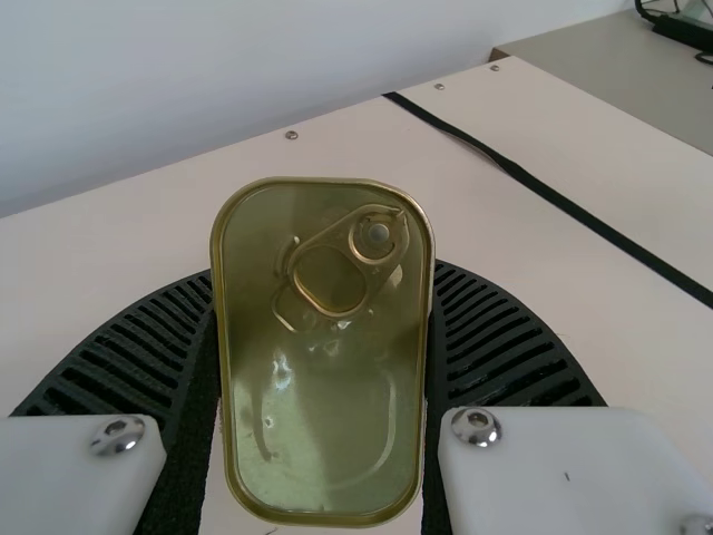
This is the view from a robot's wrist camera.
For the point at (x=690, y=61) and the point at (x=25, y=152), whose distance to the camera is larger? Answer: The point at (x=690, y=61)
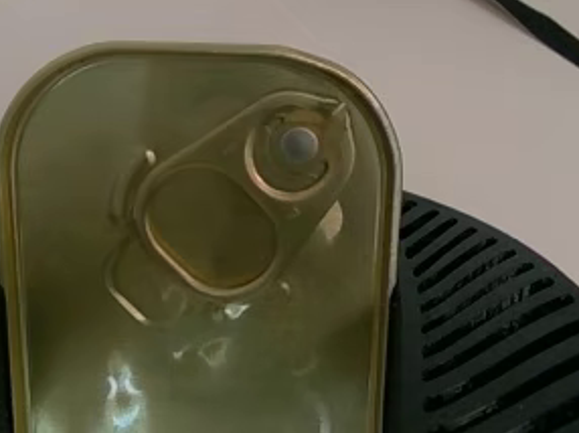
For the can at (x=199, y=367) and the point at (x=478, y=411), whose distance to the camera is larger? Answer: The can at (x=199, y=367)
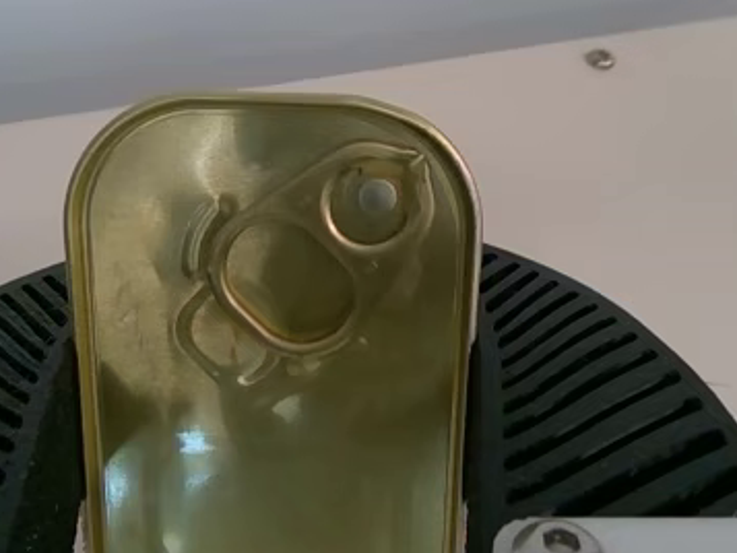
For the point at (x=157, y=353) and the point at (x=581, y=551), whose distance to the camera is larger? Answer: The point at (x=157, y=353)
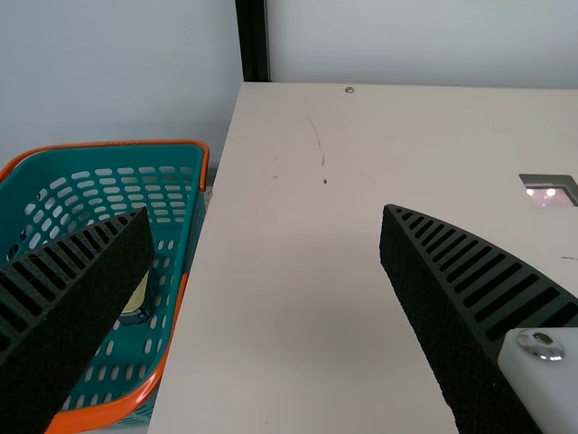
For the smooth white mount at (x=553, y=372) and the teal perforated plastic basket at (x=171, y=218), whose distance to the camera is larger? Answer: The teal perforated plastic basket
